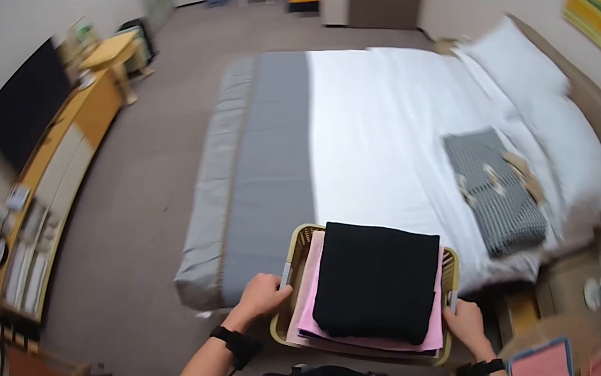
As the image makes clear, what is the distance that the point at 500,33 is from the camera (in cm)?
161.1

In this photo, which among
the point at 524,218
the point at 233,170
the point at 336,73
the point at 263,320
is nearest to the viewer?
the point at 263,320

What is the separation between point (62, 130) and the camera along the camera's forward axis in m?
1.849

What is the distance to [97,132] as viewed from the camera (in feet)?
6.917

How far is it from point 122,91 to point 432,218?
2.939 meters

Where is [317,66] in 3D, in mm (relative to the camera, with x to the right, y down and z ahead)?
(100, -725, 1666)

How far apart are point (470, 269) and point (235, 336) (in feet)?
2.816

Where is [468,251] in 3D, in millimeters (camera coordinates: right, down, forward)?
(603, 229, 923)

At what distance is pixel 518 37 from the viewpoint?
1438 millimetres

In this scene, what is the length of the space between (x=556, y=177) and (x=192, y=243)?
160.3 centimetres

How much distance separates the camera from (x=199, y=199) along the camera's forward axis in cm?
113.7

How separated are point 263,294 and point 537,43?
6.942 feet

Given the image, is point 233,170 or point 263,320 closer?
point 263,320

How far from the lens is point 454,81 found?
158.2 cm

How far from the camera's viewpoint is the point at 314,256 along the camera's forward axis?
1.748ft

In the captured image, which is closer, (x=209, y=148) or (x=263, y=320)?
(x=263, y=320)

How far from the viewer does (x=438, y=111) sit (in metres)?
1.388

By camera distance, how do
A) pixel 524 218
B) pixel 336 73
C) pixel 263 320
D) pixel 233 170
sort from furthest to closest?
pixel 336 73 → pixel 233 170 → pixel 524 218 → pixel 263 320

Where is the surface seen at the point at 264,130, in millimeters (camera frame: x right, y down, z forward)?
(-168, -264, 1332)

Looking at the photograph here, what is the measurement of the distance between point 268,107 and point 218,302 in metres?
0.937

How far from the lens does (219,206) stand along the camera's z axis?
1.111 meters

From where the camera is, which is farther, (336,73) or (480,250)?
(336,73)

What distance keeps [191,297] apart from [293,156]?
2.283ft
